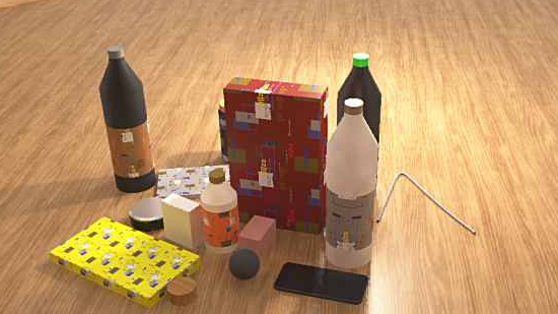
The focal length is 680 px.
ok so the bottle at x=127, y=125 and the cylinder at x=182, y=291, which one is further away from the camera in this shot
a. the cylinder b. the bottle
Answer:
b.
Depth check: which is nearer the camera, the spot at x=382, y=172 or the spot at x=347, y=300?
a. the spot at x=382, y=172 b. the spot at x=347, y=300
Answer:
b.
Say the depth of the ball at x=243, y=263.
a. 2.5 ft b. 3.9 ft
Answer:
b.
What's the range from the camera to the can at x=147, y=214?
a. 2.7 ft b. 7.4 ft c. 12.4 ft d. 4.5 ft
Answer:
d.
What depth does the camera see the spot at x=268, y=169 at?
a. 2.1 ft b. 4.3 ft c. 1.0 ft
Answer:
b.
